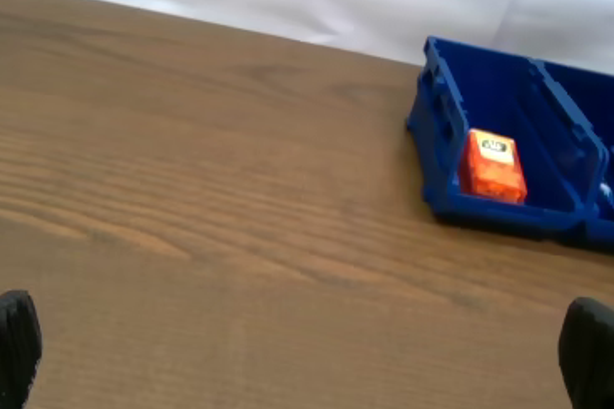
Q1. For a two-finger grasp, how wide is the orange box? A rough figure will do. Tell me briefly.
A1. About 4 cm across.

Q2. Compute the depth of the orange box in camera coordinates. A rough figure will do. Tell me briefly.
A2. Somewhere near 38 cm.

